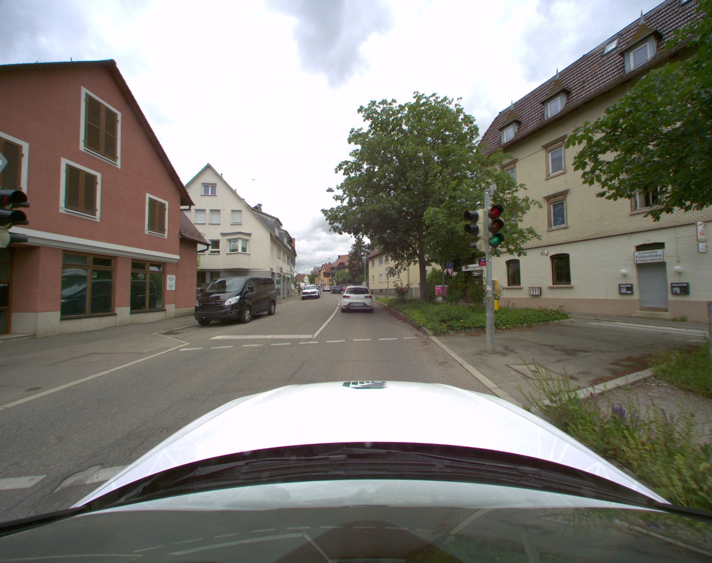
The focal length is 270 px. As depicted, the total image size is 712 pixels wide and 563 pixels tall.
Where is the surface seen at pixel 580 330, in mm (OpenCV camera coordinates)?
(6871, 1558, 8337)

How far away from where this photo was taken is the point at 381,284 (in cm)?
4462

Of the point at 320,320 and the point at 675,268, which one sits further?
the point at 675,268

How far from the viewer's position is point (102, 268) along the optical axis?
9.72 metres

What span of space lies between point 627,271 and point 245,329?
17.8 metres

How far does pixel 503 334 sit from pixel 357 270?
172ft

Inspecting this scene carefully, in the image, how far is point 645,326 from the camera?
999 cm

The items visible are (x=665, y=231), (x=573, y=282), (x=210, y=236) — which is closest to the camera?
(x=665, y=231)

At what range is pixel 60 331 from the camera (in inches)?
328

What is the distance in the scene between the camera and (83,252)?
904 cm

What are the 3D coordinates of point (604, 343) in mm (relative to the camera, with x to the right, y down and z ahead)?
(5918, 1519, 6482)

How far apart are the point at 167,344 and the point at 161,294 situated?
274 inches

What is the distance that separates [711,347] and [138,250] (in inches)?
618

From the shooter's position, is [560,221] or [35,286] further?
[560,221]

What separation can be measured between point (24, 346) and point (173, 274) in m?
6.50

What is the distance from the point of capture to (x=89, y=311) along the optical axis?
9.25 metres

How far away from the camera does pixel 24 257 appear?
7.97 meters

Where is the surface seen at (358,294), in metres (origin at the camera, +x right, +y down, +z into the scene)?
(-0.11, 0.74, 13.46)

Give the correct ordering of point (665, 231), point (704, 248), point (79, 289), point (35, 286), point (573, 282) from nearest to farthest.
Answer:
point (35, 286) → point (79, 289) → point (704, 248) → point (665, 231) → point (573, 282)

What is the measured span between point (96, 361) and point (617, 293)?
67.1ft

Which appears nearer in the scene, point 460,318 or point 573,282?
point 460,318

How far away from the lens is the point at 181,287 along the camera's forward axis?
13.6m

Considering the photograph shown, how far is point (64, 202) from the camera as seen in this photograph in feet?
27.3
